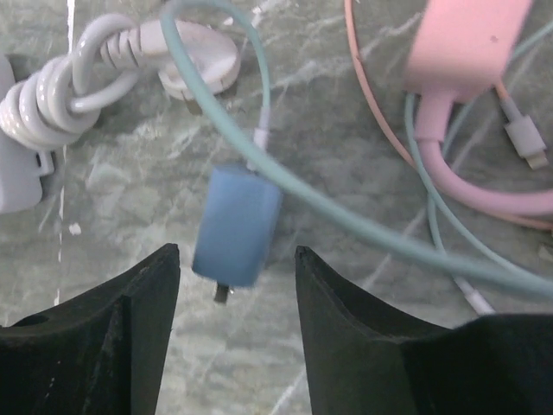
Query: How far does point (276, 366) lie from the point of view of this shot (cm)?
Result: Around 19.0 cm
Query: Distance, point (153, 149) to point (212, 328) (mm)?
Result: Around 96 mm
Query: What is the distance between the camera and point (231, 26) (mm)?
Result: Around 166 mm
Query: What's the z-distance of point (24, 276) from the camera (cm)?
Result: Around 20.1 cm
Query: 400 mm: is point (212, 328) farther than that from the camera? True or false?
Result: False
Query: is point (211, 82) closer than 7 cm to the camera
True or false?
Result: False
